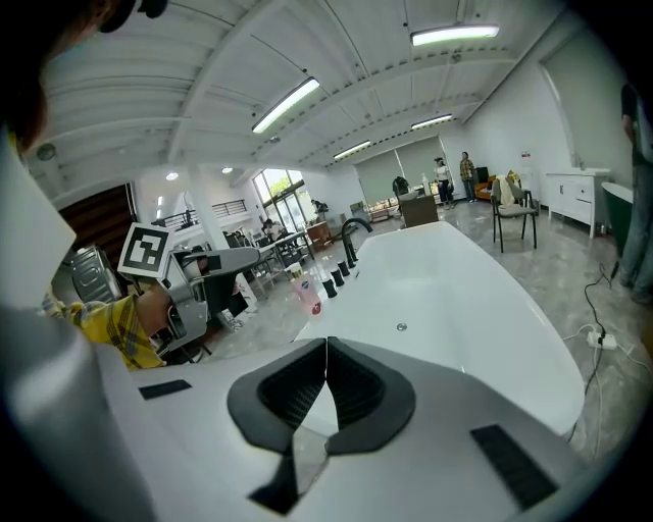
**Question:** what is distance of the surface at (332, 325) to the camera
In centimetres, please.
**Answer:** 56.2 cm.

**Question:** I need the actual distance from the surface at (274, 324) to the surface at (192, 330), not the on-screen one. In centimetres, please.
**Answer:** 169.3 cm.

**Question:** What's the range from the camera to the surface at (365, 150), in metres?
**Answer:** 4.757 m.

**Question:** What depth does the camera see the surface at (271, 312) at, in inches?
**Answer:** 77.5 in.

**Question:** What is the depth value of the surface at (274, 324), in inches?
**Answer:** 65.5 in.

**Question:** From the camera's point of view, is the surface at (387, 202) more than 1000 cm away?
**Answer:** No.

